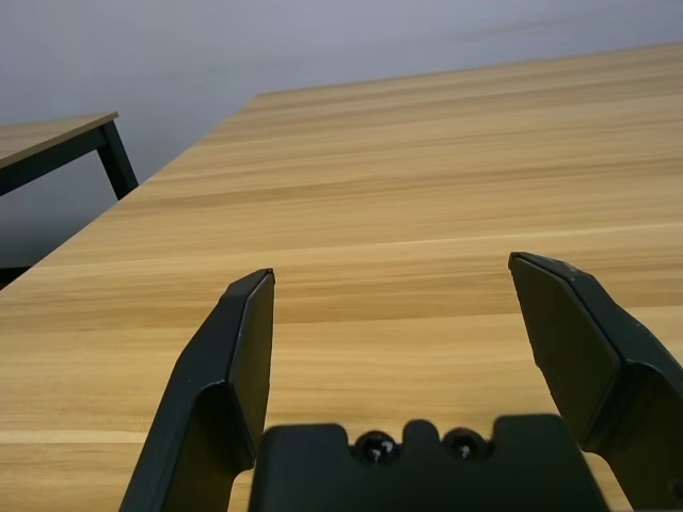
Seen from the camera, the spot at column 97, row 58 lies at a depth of 0.96 m.
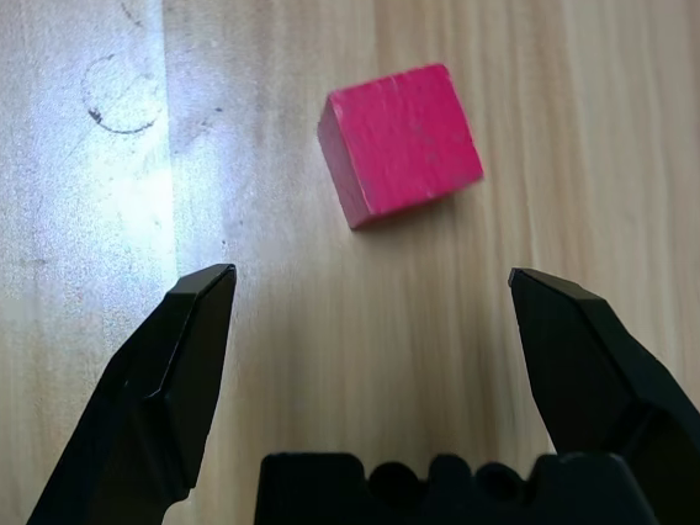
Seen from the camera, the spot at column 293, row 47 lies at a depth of 0.19 m.
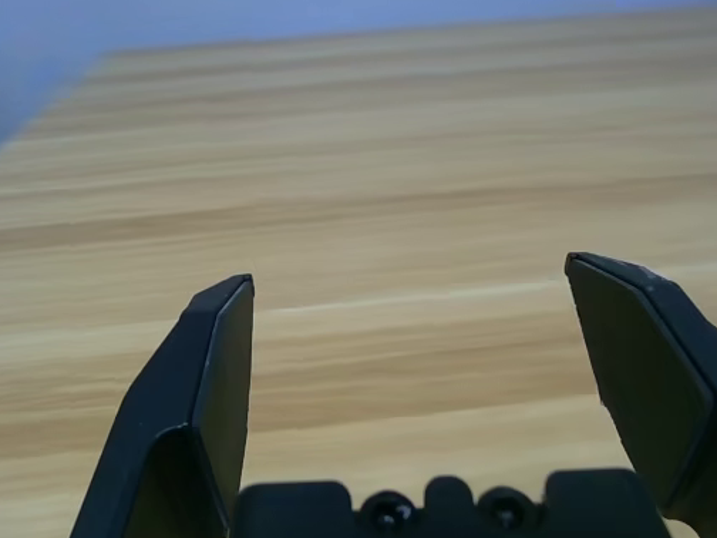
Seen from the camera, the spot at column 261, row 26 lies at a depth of 0.77 m.
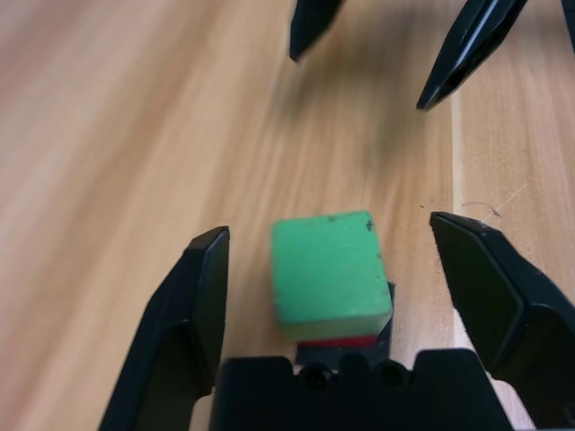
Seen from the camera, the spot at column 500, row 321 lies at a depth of 0.08 m.
